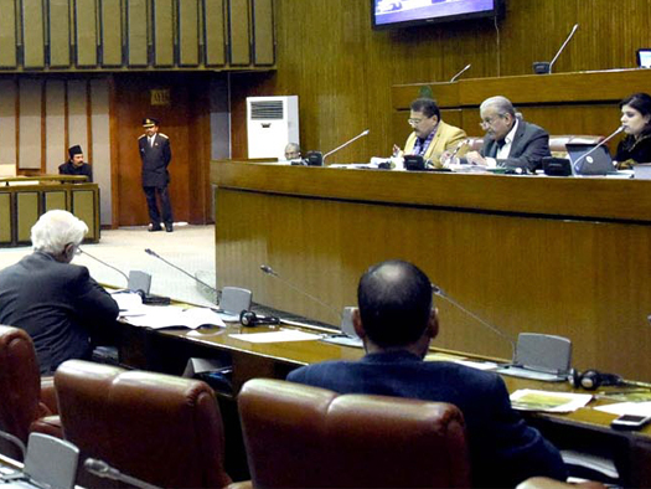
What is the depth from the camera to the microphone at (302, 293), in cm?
493.0
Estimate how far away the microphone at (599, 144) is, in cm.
595.7
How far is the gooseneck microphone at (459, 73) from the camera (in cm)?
1178.5
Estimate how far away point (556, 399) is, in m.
3.303
